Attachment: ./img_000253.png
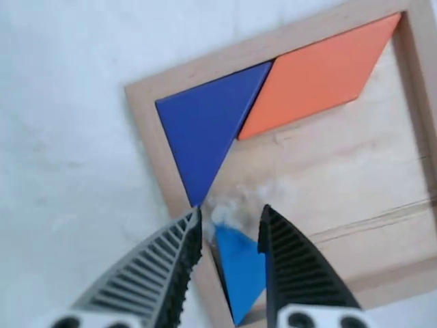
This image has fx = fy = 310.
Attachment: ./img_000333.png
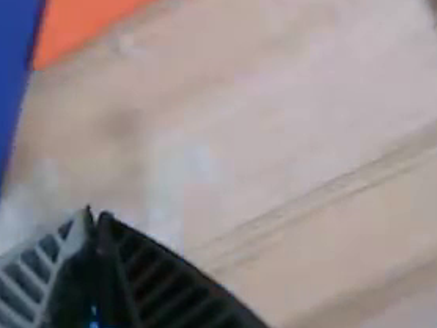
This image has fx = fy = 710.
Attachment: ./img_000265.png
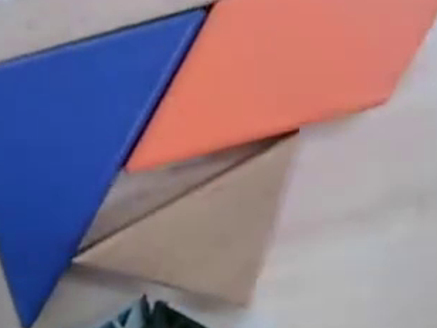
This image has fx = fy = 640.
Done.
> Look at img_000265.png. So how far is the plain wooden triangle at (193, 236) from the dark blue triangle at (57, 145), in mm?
31 millimeters.
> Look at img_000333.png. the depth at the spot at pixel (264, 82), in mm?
135 millimeters.
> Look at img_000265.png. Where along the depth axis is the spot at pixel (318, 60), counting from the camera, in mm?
120 millimeters.
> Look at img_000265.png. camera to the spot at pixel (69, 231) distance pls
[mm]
122 millimeters.
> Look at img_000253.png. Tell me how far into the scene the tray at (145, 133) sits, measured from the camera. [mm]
120 millimeters.
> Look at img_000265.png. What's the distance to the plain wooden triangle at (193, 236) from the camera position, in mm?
124 millimeters.
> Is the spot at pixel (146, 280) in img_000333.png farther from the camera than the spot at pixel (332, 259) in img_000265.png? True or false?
False.
